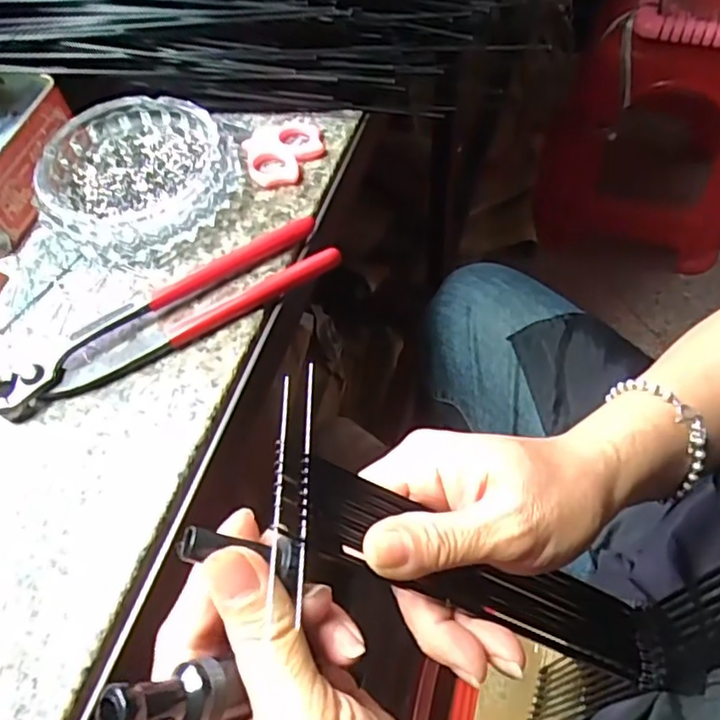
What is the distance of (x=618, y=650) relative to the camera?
308mm

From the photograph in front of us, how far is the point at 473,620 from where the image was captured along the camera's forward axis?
0.23 m

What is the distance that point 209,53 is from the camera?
0.41m

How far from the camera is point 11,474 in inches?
12.15

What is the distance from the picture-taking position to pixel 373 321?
118.6cm

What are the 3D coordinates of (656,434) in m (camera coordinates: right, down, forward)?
(0.125, 0.031, 0.258)

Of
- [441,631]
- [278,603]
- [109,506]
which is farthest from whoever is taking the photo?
[109,506]

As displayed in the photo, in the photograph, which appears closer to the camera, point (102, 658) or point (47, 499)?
point (102, 658)

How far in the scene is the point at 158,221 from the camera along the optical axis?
14.53 inches

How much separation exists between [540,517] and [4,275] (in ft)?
1.13

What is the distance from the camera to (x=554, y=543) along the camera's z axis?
218 millimetres

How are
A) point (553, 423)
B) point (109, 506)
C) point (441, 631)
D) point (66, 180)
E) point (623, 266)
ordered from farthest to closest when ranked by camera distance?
point (623, 266)
point (553, 423)
point (66, 180)
point (109, 506)
point (441, 631)

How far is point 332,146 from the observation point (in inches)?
16.54

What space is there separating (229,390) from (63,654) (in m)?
0.14

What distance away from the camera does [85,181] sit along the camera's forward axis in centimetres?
40.2

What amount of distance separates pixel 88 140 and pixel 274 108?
12.8 centimetres

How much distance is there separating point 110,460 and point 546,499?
212mm

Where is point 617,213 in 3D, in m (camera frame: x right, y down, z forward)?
(0.527, -0.300, 1.254)

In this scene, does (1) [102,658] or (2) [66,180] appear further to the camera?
(2) [66,180]

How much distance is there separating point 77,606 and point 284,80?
0.34 metres

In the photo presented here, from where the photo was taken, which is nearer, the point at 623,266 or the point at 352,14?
the point at 352,14

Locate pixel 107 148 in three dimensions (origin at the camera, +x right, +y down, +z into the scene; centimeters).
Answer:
(-17.1, -14.3, 41.6)

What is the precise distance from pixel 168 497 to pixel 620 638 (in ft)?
0.77
